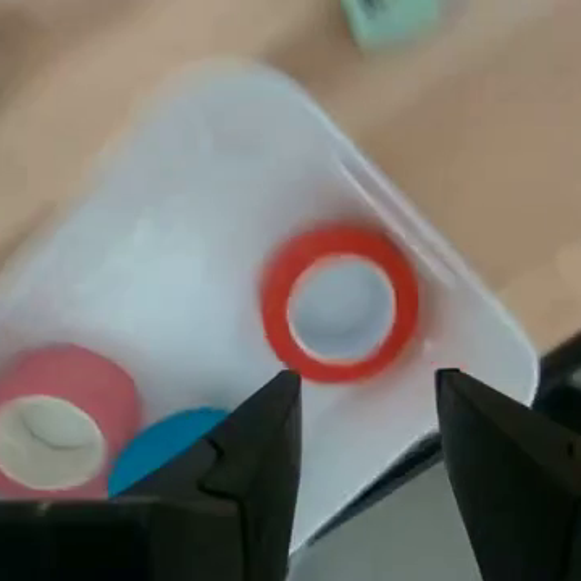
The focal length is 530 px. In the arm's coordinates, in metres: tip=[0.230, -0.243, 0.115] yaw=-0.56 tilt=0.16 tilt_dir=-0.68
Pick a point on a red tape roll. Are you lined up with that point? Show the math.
Red tape roll: at (338, 242)
Spot straight below the gripper: (301, 243)
Error right in the image ≈ 0.015 m
Error up in the image ≈ 0.001 m
Image right, in the arm's axes = (cos(yaw), sin(yaw)) = (cos(-0.56), sin(-0.56)) = (0.847, -0.531)
Image up, in the arm's axes = (-sin(yaw), cos(yaw)) = (0.531, 0.847)
Move = error right × image right + error up × image up = 0.015 × (0.847, -0.531) + 0.001 × (0.531, 0.847) = (0.013, -0.007) m
New position = tip + move = (0.230, -0.243) + (0.013, -0.007) = (0.243, -0.250) m
Distance to move = √(0.013² + (-0.007)²) = 0.015 m
Lined up (within 0.02 m)? 0.015 < 0.02, so yes
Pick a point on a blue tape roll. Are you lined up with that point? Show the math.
Blue tape roll: at (173, 434)
Spot straight below the gripper: (301, 243)
Error right in the image ≈ -0.057 m
Error up in the image ≈ -0.071 m
Image right, in the arm's axes = (cos(yaw), sin(yaw)) = (cos(-0.56), sin(-0.56)) = (0.847, -0.531)
Image up, in the arm's axes = (-sin(yaw), cos(yaw)) = (0.531, 0.847)
Move = error right × image right + error up × image up = -0.057 × (0.847, -0.531) + (-0.071) × (0.531, 0.847) = (-0.086, -0.030) m
New position = tip + move = (0.230, -0.243) + (-0.086, -0.030) = (0.144, -0.273) m
Distance to move = √((-0.086)² + (-0.030)²) = 0.091 m
Lined up (within 0.02 m)? 0.091 ≥ 0.02, so no
